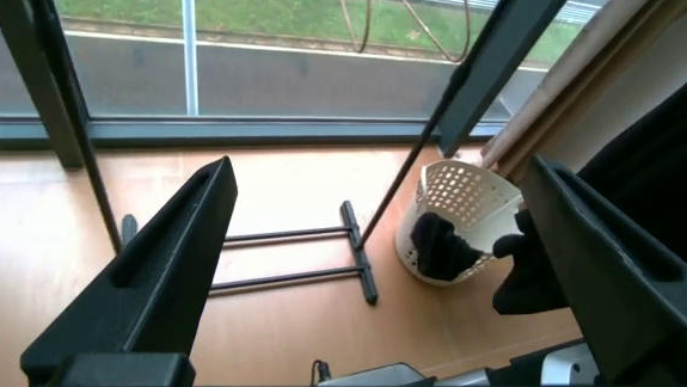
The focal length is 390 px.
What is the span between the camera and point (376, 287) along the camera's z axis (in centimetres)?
137.3

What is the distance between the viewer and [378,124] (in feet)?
5.726

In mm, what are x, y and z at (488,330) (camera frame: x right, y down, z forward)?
(514, 488, 1390)

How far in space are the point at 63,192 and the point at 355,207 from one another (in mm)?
985

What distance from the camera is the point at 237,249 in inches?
51.81

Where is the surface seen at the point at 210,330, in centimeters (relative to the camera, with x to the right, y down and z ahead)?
(-38.7, 39.8, 115.2)

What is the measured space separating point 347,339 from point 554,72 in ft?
4.083

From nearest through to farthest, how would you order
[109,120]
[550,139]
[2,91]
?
[2,91], [109,120], [550,139]

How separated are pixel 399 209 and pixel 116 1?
1.164 metres

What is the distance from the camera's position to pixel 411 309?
1361 mm

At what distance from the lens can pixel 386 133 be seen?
172.8cm

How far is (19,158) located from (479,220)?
1613 millimetres

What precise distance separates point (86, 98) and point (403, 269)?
4.058 ft

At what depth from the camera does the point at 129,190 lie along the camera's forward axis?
133.3cm

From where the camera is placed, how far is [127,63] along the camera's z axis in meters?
1.247

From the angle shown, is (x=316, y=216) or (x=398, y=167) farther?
(x=398, y=167)

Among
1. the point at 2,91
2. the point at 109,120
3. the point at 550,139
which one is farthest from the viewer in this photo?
the point at 550,139

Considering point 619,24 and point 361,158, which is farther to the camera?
point 361,158

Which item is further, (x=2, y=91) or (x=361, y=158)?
(x=361, y=158)

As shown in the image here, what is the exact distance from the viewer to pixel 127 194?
132.2 centimetres

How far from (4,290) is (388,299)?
1.111 m

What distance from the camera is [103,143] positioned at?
1.372 metres

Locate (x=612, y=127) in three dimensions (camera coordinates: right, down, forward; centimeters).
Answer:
(110.0, -27.2, 156.2)
